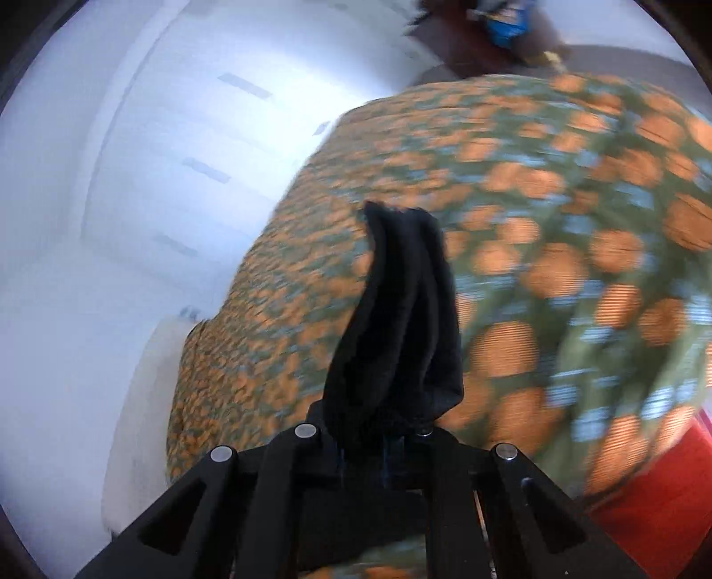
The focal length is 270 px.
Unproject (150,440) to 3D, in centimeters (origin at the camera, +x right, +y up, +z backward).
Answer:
(-105.0, -65.1, -90.5)

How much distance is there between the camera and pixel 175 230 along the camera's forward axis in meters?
1.759

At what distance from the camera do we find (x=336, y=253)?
1.854 feet

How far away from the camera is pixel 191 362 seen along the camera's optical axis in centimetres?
136.7

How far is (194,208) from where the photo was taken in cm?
174.7

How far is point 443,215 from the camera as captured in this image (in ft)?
1.052

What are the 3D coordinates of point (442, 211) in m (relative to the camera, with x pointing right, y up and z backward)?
(0.100, 0.123, -0.327)

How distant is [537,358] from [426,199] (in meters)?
0.279

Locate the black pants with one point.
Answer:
[401, 312]

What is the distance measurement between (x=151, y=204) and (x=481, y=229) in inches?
92.97

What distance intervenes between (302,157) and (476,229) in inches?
79.10

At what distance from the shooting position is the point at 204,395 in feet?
3.644

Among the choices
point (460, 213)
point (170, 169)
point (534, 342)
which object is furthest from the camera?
point (170, 169)

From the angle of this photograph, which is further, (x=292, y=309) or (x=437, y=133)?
(x=292, y=309)

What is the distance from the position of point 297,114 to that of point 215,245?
1232 millimetres

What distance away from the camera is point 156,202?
158.2 centimetres

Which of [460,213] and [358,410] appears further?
[460,213]

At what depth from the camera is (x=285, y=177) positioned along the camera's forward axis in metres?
1.895
